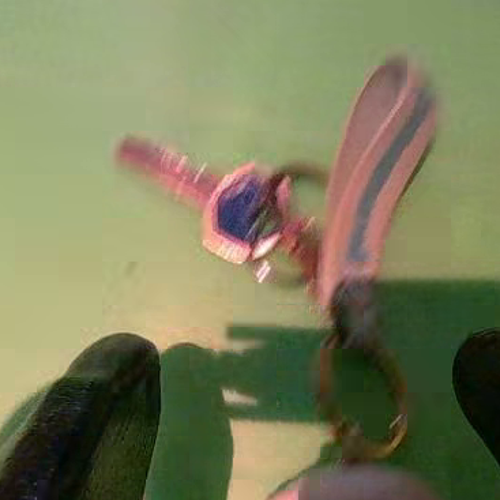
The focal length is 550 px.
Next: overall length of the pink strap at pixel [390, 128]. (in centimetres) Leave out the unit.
5.5
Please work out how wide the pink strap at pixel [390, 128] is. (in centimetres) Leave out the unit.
1.5
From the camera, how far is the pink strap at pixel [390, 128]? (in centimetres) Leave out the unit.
11.7
